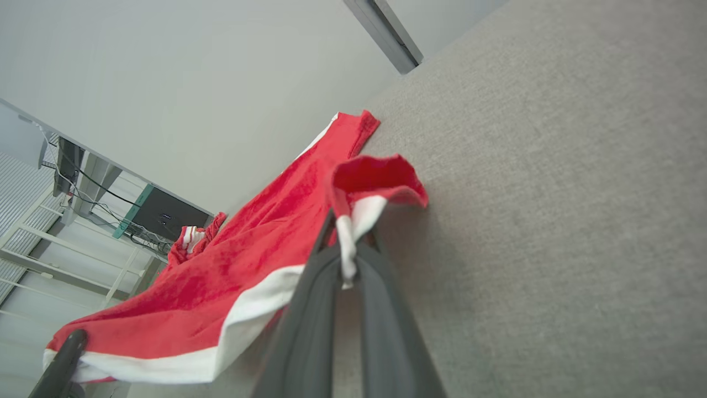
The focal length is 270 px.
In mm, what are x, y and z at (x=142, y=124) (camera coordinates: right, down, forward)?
(-640, -220, 805)

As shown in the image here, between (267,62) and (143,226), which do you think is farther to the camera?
(143,226)

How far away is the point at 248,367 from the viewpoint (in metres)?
0.23

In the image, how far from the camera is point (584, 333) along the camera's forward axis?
0.10m

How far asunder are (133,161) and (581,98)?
1192mm

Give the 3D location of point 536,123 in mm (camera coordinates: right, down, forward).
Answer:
(116, -46, 168)

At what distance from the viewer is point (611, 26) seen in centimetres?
16.8

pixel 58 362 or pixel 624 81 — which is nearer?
pixel 624 81

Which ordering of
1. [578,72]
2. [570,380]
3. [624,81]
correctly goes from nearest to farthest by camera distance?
[570,380]
[624,81]
[578,72]

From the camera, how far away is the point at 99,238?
2.24m

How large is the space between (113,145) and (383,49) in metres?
0.93

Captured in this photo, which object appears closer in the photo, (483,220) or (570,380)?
(570,380)

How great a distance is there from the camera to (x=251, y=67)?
650 millimetres

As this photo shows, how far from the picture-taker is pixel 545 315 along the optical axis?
0.12m

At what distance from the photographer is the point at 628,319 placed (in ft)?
0.32

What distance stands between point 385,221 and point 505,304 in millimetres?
103

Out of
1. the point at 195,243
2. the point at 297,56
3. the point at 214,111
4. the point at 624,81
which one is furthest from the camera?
the point at 214,111

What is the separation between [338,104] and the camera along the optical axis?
0.70 metres

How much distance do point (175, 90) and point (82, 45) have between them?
0.770 feet

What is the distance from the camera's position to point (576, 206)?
0.13 metres

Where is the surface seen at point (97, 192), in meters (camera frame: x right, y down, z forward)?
(-1.313, -0.024, 1.345)

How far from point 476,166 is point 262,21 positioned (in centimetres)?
59.5

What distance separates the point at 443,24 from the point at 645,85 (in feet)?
1.64
